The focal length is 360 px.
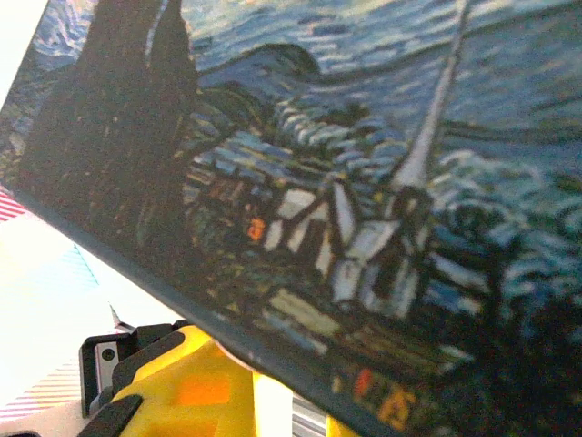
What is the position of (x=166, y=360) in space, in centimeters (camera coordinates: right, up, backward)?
(-4.5, -5.3, -13.2)

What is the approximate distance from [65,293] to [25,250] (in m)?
0.10

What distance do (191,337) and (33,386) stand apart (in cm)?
65.5

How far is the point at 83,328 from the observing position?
654 mm

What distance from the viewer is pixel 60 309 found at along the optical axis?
2.059 ft

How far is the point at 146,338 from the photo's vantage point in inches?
7.14

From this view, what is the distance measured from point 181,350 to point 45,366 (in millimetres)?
644

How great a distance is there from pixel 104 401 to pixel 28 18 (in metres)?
0.35

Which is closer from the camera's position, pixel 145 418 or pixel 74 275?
pixel 145 418

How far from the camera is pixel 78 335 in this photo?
2.127 feet

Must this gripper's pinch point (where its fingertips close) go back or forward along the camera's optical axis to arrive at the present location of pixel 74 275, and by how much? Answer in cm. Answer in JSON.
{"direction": "forward", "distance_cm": 55.1}

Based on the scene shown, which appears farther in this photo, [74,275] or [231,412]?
[74,275]

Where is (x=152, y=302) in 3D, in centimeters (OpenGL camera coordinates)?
(-18.4, -11.4, -48.8)

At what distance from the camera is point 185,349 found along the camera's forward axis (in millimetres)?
129

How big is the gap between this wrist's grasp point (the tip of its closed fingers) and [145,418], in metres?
0.04

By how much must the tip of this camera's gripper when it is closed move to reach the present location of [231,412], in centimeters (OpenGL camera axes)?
(-1.1, 0.3, 3.4)

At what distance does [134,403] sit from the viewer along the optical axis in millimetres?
61

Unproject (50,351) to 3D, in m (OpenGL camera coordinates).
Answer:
(-0.411, -0.230, -0.615)

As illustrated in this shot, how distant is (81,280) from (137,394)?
690 mm

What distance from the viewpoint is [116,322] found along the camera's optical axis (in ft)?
2.28

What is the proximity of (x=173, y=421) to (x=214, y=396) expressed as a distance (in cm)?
1.0

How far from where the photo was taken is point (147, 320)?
21.37 inches

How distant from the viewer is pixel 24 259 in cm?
58.9
